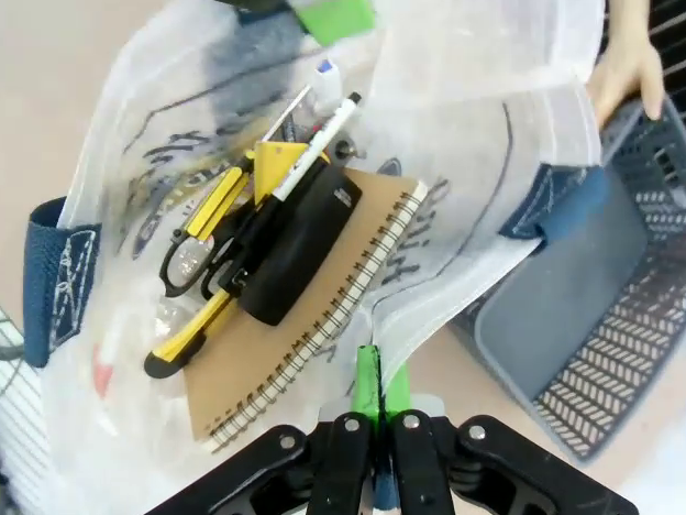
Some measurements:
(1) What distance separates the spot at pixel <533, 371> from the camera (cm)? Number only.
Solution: 41.7
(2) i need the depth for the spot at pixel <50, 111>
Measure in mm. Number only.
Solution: 290
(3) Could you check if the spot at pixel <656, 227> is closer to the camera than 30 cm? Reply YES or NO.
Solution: NO
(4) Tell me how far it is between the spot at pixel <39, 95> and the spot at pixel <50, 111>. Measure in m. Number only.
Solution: 0.025
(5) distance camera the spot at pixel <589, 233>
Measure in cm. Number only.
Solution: 42.3
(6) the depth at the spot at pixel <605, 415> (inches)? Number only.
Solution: 12.4
